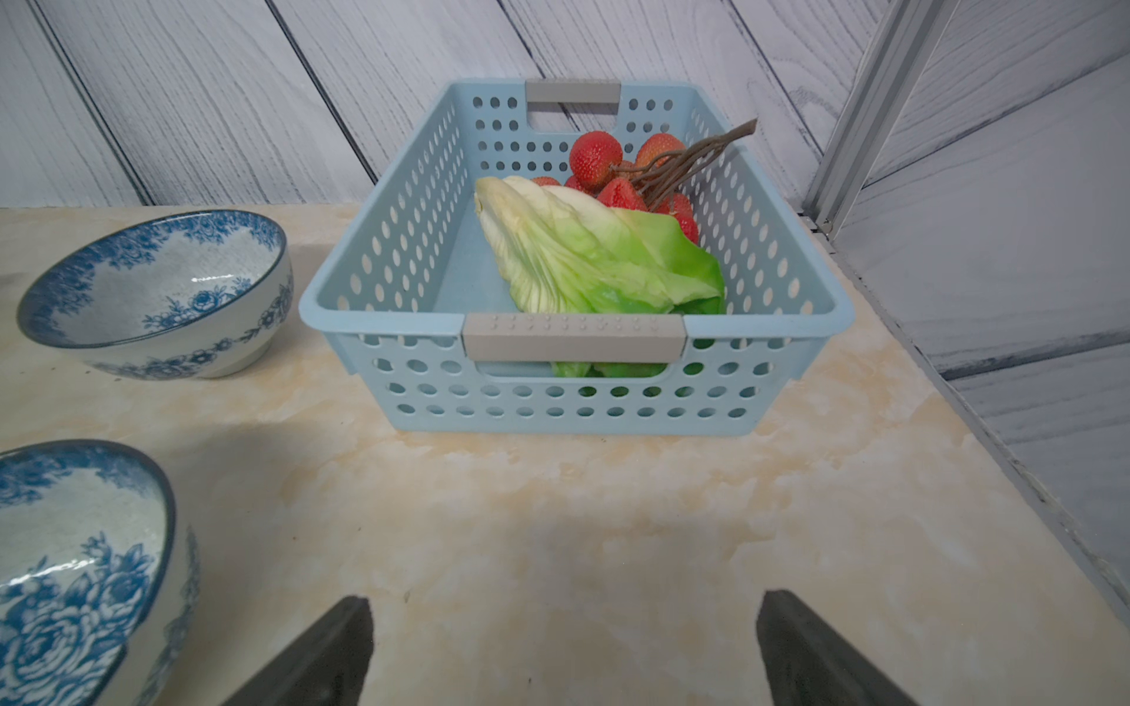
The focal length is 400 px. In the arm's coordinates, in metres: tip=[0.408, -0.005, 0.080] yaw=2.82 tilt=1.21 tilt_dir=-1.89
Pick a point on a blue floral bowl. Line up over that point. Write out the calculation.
Blue floral bowl: at (166, 302)
Spot straight below the gripper: (561, 652)
Error right in the image ~ -0.253 m
Error up in the image ~ 0.171 m
Image right, in the arm's axes = (cos(yaw), sin(yaw)) = (cos(2.82), sin(2.82)) = (-0.949, 0.316)
Image up, in the arm's axes = (-sin(yaw), cos(yaw)) = (-0.316, -0.949)
Move = error right * image right + error up * image up = -0.253 * (-0.949, 0.316) + 0.171 * (-0.316, -0.949) = (0.186, -0.242) m
Goal = tip + move = (0.408, -0.005) + (0.186, -0.242) = (0.594, -0.247) m
Length of the move = sqrt(0.186**2 + (-0.242)**2) = 0.305 m
Lined up already (within 0.02 m)? 0.305 >= 0.02, so no
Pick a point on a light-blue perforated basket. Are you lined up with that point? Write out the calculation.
Light-blue perforated basket: at (409, 270)
Spot straight below the gripper: (561, 652)
Error right in the image ~ -0.087 m
Error up in the image ~ 0.164 m
Image right, in the arm's axes = (cos(yaw), sin(yaw)) = (cos(2.82), sin(2.82)) = (-0.949, 0.316)
Image up, in the arm's axes = (-sin(yaw), cos(yaw)) = (-0.316, -0.949)
Move = error right * image right + error up * image up = -0.087 * (-0.949, 0.316) + 0.164 * (-0.316, -0.949) = (0.031, -0.183) m
Goal = tip + move = (0.408, -0.005) + (0.031, -0.183) = (0.439, -0.188) m
Length of the move = sqrt(0.031**2 + (-0.183)**2) = 0.186 m
Lined up (within 0.02 m)? 0.186 >= 0.02, so no
